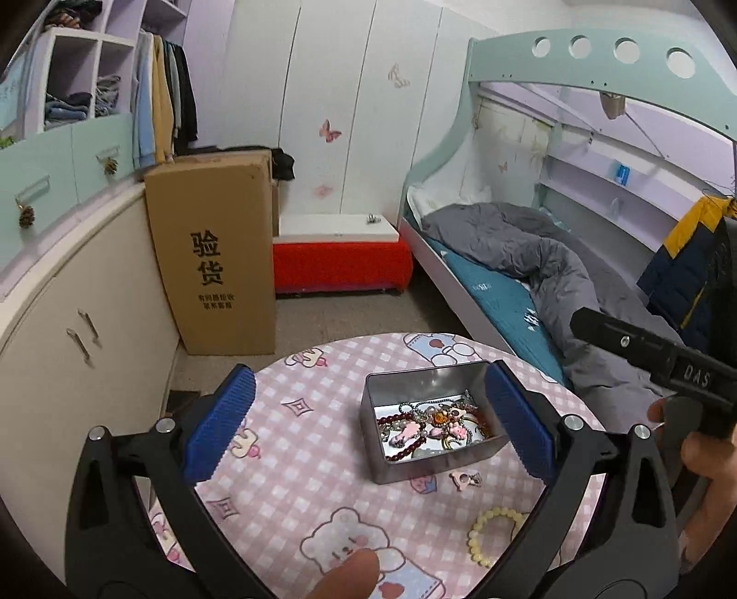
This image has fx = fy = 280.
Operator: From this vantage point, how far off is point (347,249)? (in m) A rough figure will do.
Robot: Maybe 1.43 m.
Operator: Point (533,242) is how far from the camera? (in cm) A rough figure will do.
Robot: Point (533,242) sits about 110 cm away.
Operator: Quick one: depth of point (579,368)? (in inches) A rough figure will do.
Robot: About 25 in.
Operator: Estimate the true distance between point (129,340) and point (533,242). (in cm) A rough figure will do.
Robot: About 158 cm, straight-line.
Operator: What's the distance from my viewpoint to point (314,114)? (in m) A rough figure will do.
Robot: Approximately 1.31 m.
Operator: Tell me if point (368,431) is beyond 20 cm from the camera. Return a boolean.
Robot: True
